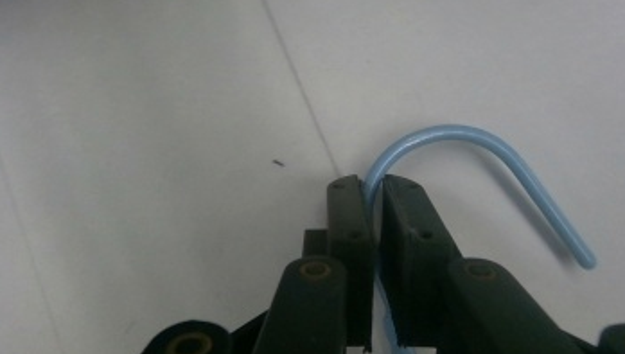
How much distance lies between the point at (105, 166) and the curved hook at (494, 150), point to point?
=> 11.3 centimetres
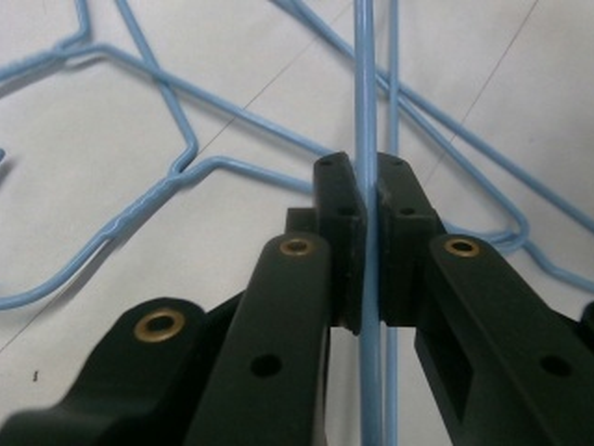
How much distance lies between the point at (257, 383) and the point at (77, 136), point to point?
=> 16.4 centimetres
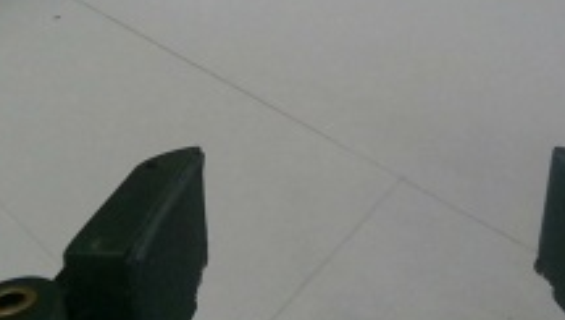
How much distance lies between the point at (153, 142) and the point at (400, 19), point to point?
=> 11.4 centimetres
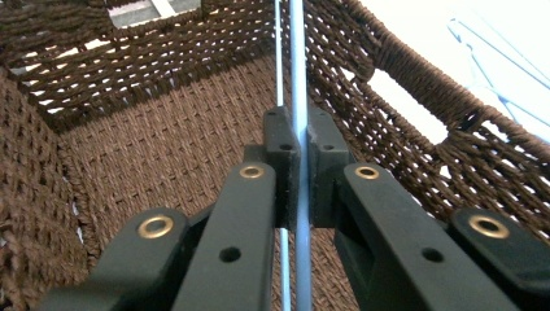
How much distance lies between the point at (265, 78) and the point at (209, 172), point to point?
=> 13.3 centimetres
